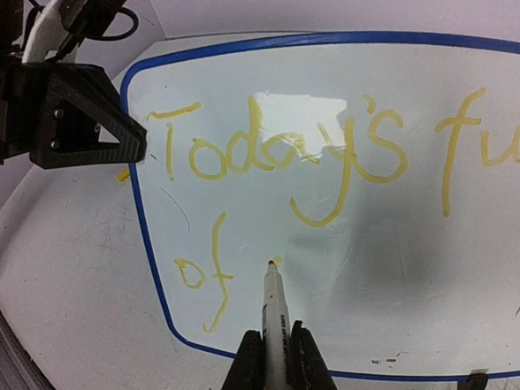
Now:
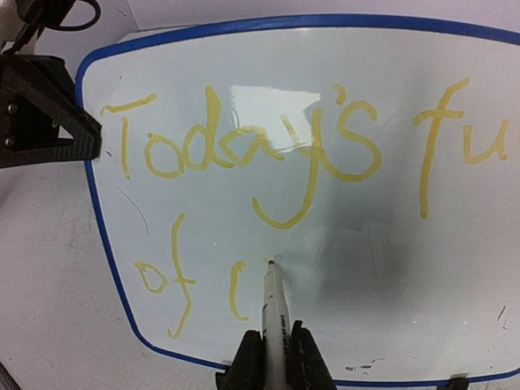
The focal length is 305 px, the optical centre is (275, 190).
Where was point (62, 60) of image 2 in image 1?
[102, 68]
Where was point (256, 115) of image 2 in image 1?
[295, 122]
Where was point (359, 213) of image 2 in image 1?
[387, 212]
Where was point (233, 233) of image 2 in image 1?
[272, 231]
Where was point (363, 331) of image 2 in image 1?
[390, 324]
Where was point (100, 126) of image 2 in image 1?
[145, 131]
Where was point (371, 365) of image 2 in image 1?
[396, 359]
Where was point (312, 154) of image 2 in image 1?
[345, 158]
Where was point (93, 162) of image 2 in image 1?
[137, 164]
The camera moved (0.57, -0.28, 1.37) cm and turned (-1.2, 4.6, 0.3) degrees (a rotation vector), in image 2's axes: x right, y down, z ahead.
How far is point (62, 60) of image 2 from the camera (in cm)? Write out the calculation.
Match in image 1: (102, 68)
Lens distortion: too large to triangulate
Estimated depth: about 17.5 cm
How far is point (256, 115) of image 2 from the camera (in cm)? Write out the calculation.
Match in image 1: (295, 122)
Lens distortion: small
With the camera's turn undone = (295, 122) rotated by (1.2, -4.6, -0.3) degrees = (270, 115)
Shift in x = 270 - 256 = 14 px
Pixels from centre = 270 - 275 = -5 px
Depth = (focal length * move right - pixels from centre * move ahead) / shift = (305 * 0.57 - (-5) * 1.37) / 14 = (173.85 - (-6.85)) / 14 = 180.7 / 14 = 12.9 cm
